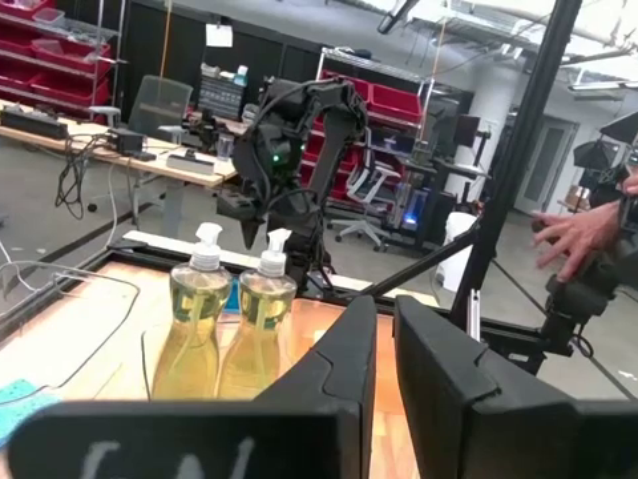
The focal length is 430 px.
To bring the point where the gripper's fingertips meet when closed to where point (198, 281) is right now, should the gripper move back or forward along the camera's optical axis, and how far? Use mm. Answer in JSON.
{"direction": "forward", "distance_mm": 320}

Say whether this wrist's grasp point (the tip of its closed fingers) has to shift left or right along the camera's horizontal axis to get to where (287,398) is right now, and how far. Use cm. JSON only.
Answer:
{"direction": "left", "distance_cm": 2.2}

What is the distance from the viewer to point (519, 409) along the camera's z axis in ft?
0.174

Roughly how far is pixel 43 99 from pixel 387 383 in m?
4.886

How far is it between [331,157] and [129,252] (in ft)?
1.494

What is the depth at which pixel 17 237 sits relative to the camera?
2806mm

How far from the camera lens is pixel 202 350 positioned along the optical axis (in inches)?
17.99

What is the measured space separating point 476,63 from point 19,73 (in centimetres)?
476.5

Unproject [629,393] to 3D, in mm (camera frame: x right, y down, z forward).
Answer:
(1995, 988, 2601)

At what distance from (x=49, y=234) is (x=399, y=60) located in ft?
12.747

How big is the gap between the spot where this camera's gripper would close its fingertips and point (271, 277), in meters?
0.354

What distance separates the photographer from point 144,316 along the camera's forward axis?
719 mm

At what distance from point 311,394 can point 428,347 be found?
0.026 m

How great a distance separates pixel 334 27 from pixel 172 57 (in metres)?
1.767

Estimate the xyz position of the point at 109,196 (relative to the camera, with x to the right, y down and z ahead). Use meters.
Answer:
(-1.742, -0.360, 3.710)

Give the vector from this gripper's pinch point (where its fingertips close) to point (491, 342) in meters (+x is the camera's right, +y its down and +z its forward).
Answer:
(0.362, 0.207, 0.811)

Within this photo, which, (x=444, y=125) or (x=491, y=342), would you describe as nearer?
(x=491, y=342)

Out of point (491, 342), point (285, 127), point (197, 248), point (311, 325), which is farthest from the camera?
point (491, 342)

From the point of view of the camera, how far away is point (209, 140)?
267.5 cm

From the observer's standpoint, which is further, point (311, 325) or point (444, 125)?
point (444, 125)

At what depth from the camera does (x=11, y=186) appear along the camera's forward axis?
3.565 metres

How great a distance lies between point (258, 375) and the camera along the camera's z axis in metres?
0.476

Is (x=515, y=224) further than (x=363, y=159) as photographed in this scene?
Yes

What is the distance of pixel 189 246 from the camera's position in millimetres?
1008

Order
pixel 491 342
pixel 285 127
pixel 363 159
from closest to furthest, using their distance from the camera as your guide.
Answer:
pixel 285 127
pixel 491 342
pixel 363 159

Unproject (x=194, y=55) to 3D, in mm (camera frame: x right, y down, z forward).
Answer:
(-1309, -1953, 4659)

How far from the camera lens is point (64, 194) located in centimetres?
220.9
